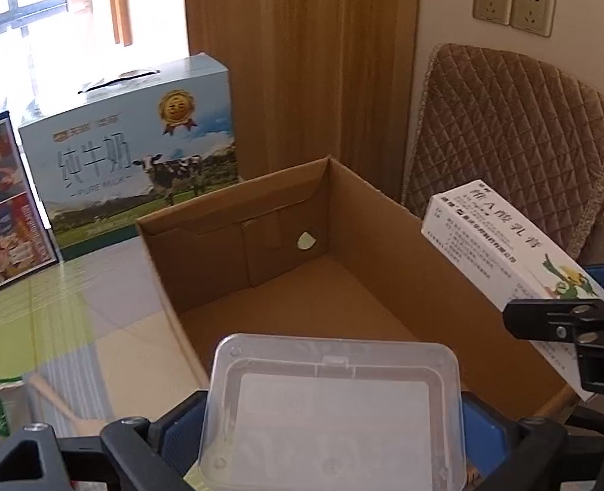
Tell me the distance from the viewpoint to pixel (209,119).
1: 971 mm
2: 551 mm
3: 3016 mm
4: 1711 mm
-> 2
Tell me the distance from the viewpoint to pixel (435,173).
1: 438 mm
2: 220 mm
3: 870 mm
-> 3
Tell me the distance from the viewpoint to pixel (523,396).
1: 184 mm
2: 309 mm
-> 2
